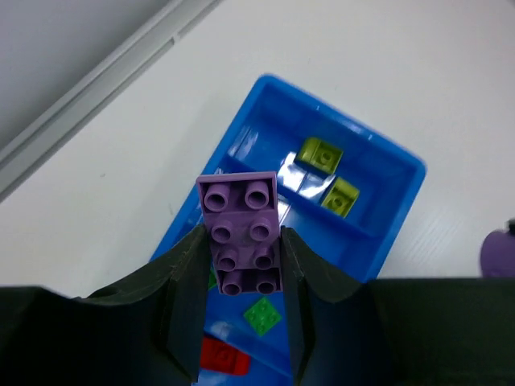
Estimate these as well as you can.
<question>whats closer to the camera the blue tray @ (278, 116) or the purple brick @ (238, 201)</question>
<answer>Pretty sure it's the purple brick.</answer>
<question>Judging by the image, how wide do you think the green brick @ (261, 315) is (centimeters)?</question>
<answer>Roughly 3.3 cm.</answer>
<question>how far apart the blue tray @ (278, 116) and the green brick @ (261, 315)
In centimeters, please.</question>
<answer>Just about 23.3 cm.</answer>
